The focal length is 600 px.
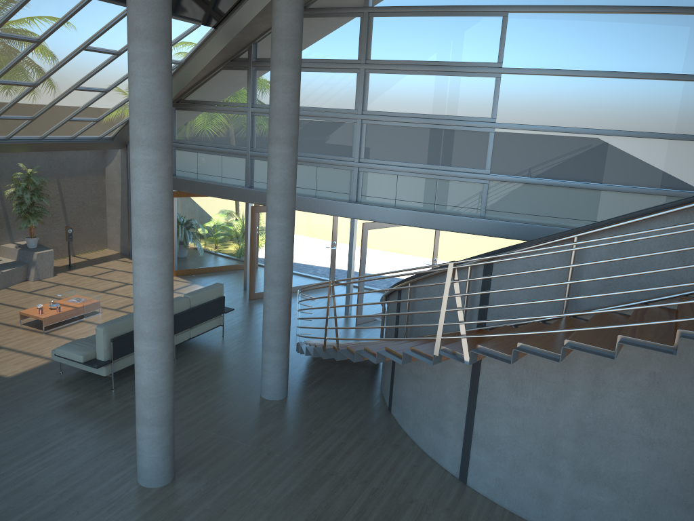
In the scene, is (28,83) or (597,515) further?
(28,83)

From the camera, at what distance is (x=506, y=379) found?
6048 millimetres

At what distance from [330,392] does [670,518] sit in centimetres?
455

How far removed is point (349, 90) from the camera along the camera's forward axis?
36.8 ft

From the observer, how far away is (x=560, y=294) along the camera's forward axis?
5.52m

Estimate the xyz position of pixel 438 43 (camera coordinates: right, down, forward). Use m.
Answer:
(1.58, -3.74, 10.37)

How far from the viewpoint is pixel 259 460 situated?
6.83 m

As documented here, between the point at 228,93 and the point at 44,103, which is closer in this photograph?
the point at 44,103

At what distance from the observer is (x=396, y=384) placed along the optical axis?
26.0ft

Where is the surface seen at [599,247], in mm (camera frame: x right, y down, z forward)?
(2201, -109, 5239)

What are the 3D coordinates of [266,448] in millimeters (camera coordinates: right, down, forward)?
(-955, 2211, 7090)

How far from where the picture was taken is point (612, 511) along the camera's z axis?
18.2ft

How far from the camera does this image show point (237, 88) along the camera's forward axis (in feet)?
40.9

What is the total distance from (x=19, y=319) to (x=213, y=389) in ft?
15.0

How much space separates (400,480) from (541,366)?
2088 mm

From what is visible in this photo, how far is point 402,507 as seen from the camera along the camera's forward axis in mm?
6160

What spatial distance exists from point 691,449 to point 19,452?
6777mm

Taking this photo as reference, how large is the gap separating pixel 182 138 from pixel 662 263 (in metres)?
11.1

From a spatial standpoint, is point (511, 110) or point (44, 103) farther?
point (44, 103)

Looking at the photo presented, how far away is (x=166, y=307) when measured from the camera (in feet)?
19.2

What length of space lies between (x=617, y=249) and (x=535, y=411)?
1.78m

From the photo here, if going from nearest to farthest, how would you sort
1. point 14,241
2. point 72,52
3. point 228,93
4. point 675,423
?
point 675,423, point 72,52, point 228,93, point 14,241

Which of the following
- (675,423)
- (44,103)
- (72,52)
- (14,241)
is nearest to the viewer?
(675,423)
